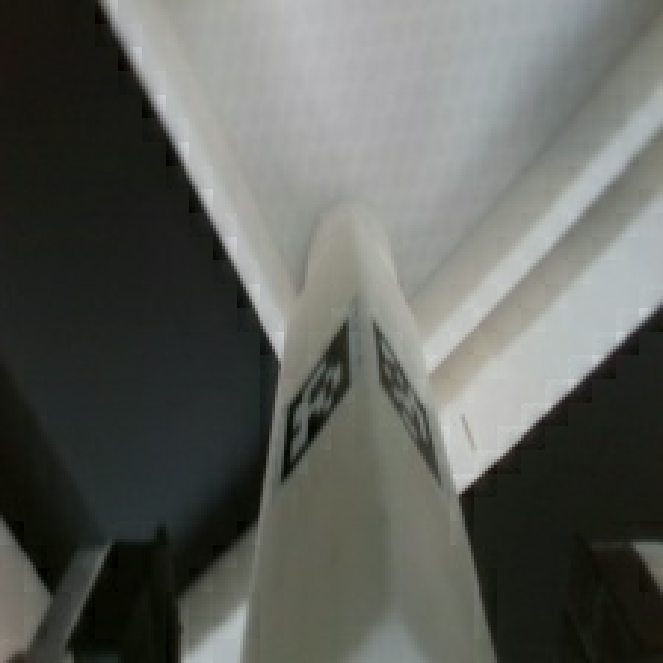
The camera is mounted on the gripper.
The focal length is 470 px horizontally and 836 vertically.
The direct distance between the leg at (362, 445) and the point at (389, 306) works out to 5.4 cm.
The depth of the leg at (362, 445) is 8.1 cm.
The point at (294, 102) has a depth from the camera of 17.1 cm.
